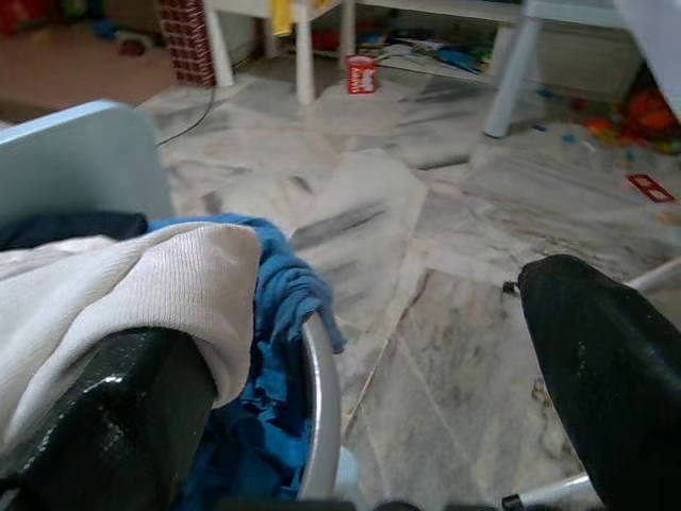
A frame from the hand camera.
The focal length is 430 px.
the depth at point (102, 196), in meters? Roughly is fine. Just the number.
0.41
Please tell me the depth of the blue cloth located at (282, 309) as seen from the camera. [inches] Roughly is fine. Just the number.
11
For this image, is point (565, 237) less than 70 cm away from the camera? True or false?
false
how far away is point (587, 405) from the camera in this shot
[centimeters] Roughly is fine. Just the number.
7
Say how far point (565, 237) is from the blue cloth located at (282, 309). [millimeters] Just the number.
1188
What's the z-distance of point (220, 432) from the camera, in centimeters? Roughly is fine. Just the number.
25
